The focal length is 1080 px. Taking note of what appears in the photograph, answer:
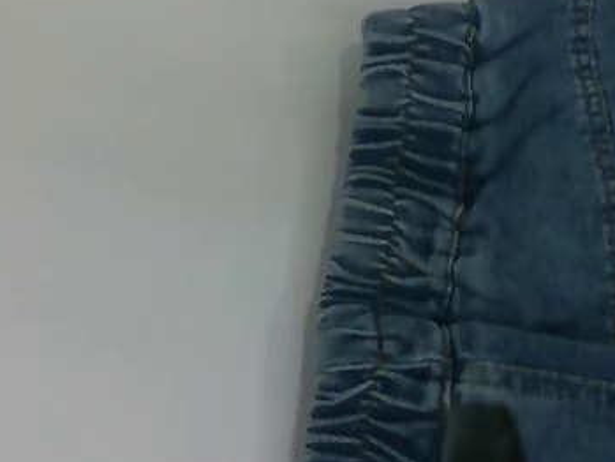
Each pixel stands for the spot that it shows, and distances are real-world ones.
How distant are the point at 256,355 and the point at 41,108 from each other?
4.41 inches

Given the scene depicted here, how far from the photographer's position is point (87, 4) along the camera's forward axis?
393mm

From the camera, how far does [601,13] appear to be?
422 mm

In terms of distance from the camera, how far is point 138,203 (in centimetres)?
36.8

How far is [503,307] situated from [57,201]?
6.01 inches

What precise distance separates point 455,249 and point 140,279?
0.106 m

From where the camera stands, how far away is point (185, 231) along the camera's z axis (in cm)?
36.7

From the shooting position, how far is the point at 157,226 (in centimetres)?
36.6

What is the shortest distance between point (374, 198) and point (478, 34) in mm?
79

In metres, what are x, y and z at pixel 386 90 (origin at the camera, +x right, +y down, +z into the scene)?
(0.028, -0.050, 0.381)

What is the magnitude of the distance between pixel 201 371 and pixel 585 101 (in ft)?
0.583

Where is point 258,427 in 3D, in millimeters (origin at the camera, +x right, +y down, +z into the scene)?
(-16, 63, 345)

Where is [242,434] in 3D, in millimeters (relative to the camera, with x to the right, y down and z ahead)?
(-21, 65, 343)

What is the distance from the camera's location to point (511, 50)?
0.402m

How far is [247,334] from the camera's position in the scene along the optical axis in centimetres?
35.6

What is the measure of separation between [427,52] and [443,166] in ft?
0.140

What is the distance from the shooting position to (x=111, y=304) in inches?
13.92

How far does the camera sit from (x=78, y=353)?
34.6 cm
